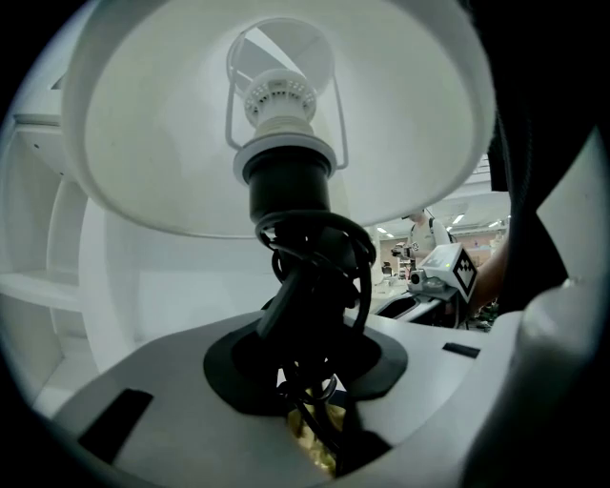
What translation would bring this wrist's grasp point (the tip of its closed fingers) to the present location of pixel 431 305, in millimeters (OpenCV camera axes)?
(175, 38, 50)

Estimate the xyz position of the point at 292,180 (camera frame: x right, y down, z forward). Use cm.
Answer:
(-0.9, -4.0, 8.8)

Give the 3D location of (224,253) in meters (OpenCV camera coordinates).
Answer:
(-0.281, 0.037, 0.460)

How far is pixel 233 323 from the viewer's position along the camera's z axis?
77 mm

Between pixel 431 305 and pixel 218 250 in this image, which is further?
pixel 218 250

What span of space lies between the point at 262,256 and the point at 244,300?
7.38 inches

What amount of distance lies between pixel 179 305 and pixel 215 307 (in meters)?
0.12

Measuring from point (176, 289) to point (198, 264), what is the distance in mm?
101

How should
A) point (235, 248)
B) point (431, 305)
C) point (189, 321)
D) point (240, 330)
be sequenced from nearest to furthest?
point (240, 330), point (431, 305), point (189, 321), point (235, 248)

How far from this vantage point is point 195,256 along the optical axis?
0.39 meters

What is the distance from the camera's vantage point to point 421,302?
0.591ft

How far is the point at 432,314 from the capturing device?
0.499 ft

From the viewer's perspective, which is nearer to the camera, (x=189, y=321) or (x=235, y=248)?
(x=189, y=321)

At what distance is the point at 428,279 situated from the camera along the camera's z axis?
20.5 cm

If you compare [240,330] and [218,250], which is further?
[218,250]

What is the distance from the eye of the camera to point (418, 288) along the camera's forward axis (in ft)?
0.70

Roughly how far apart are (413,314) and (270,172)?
24.0 centimetres

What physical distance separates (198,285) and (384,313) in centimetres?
49.6

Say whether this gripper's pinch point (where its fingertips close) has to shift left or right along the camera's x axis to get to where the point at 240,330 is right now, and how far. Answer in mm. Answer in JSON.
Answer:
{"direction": "left", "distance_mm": 46}

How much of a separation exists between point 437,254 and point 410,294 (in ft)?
0.32

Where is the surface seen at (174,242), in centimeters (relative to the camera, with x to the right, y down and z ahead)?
(-38.5, 0.0, 33.9)

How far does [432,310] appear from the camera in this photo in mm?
153

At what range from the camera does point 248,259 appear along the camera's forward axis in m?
0.53

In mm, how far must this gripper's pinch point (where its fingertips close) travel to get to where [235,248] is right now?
468

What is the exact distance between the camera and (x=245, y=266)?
0.51 meters

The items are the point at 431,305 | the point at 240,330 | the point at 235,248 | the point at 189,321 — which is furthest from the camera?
the point at 235,248
